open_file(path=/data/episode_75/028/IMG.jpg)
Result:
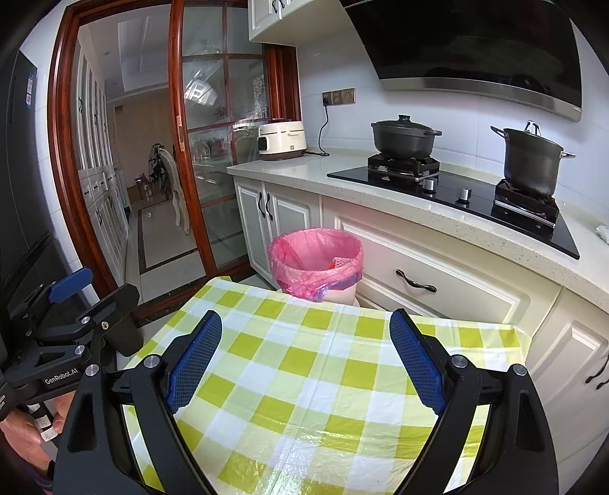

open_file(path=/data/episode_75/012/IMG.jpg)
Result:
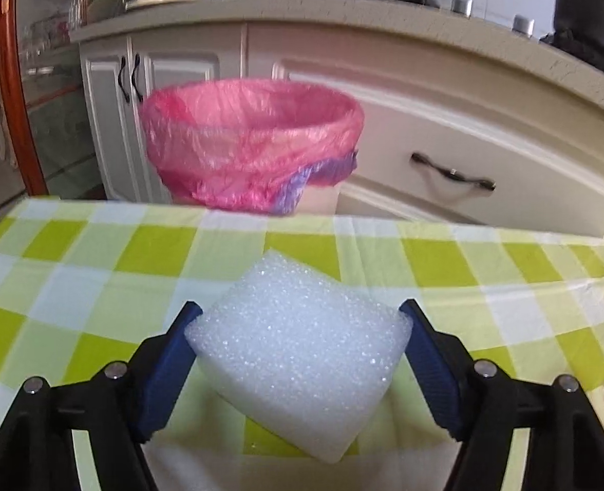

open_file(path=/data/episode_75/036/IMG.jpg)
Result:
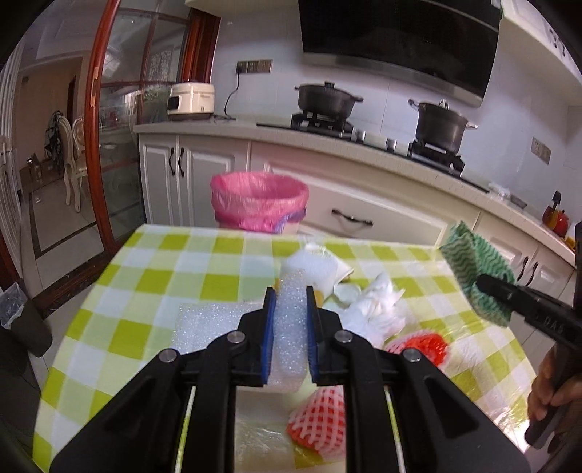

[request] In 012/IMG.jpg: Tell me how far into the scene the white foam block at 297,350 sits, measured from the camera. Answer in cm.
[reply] 9.8cm.
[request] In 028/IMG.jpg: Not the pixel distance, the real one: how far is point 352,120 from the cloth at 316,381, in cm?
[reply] 129.3cm.
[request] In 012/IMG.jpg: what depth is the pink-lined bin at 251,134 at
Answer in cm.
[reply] 24.2cm.
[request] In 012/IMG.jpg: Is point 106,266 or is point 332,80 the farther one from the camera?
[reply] Point 332,80.
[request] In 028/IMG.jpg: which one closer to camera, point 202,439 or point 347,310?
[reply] Point 202,439.
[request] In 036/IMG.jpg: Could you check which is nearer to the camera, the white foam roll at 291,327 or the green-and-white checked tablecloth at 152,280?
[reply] The white foam roll.
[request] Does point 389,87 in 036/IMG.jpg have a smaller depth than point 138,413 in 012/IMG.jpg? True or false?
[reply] False.
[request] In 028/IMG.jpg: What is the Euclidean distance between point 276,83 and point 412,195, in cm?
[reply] 138.0cm.
